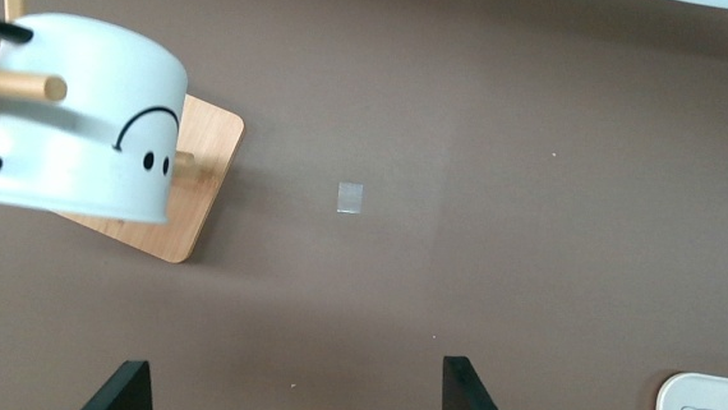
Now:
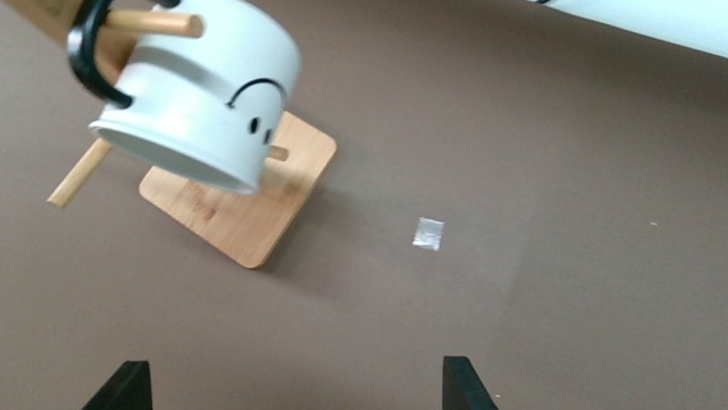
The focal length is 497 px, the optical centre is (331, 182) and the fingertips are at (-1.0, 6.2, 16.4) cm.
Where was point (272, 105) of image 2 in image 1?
[164, 133]
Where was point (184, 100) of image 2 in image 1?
[62, 152]
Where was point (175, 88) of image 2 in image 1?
[49, 140]
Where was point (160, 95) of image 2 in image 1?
[32, 151]
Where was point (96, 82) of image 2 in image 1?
out of view
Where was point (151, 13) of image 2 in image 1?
out of view
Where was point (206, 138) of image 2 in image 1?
[99, 190]
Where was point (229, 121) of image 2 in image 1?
[120, 165]
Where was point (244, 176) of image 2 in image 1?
[151, 216]
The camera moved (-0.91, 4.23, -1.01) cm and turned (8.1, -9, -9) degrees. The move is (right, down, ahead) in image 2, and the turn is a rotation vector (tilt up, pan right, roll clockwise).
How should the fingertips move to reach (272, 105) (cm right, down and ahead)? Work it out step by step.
In image 1: (164, 133)
Lens distortion: small
Without the rotation = (164, 133) rotated by (-8.1, 9, 9) degrees = (252, 185)
Shift in y = 185 − 105 = 80 px
Pixels from centre = 185 − 182 = 3 px
Depth = (focal length × move down − pixels from centre × move ahead) ÷ shift = (497 × 4.23 − 3 × (-1.01)) ÷ 80 = (2102.31 − (-3.03)) ÷ 80 = 2105.34 ÷ 80 = 26.3 cm
Right of the camera = (x − centre x) × depth ÷ focal length = (272 − 331) × 26.3 ÷ 497 = -3.1 cm
Down from the camera = (y − centre y) × depth ÷ focal length = (105 − 182) × 26.3 ÷ 497 = -4.1 cm
Offset = (right, down, depth) − fingertips = (-3.1, -4.1, 26.3) − (-1.0, 6.2, 16.4) = (-2.1, -10.3, 9.9) cm
Between the fingers? no
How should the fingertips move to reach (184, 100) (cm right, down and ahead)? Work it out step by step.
In image 1: (62, 152)
Lens distortion: small
Without the rotation = (62, 152) rotated by (-8.1, 9, 9) degrees = (158, 189)
Shift in y = 189 − 100 = 89 px
Pixels from centre = 189 − 182 = 7 px
Depth = (focal length × move down − pixels from centre × move ahead) ÷ shift = (497 × 4.23 − 7 × (-1.01)) ÷ 89 = (2102.31 − (-7.07)) ÷ 89 = 2109.38 ÷ 89 = 23.7 cm
Right of the camera = (x − centre x) × depth ÷ focal length = (184 − 331) × 23.7 ÷ 497 = -7.0 cm
Down from the camera = (y − centre y) × depth ÷ focal length = (100 − 182) × 23.7 ÷ 497 = -3.9 cm
Offset = (right, down, depth) − fingertips = (-7.0, -3.9, 23.7) − (-1.0, 6.2, 16.4) = (-6.0, -10.1, 7.3) cm
Between the fingers? no
